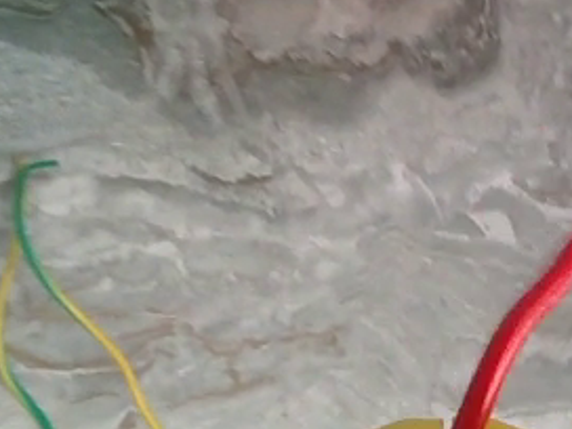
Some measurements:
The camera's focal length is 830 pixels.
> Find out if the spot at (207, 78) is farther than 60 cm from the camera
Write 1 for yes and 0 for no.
0
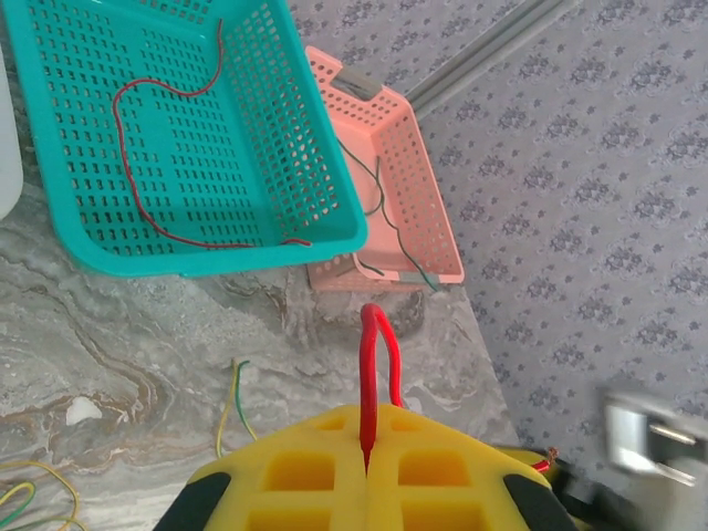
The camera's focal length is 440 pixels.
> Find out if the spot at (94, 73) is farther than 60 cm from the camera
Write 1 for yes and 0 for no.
0
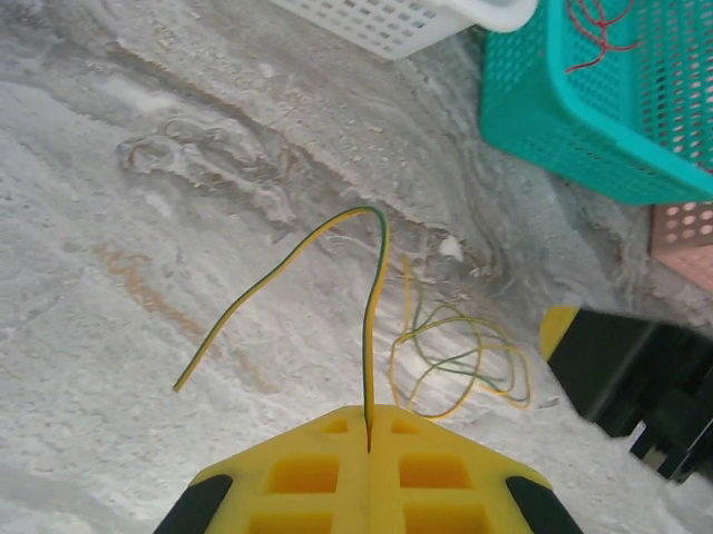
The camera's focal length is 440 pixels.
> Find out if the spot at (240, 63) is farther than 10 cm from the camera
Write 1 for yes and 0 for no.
1
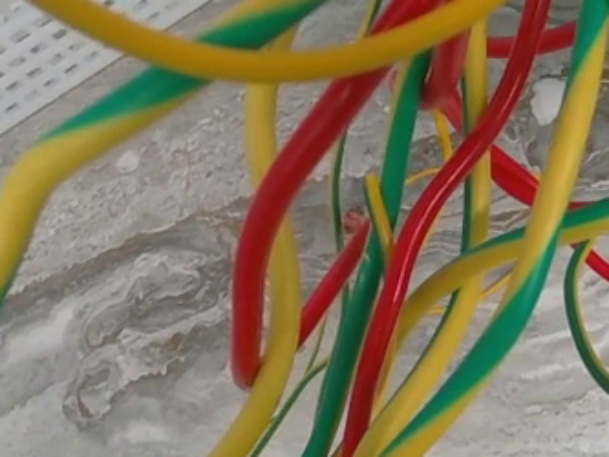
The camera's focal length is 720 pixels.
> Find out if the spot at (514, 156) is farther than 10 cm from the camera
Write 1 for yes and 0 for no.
1
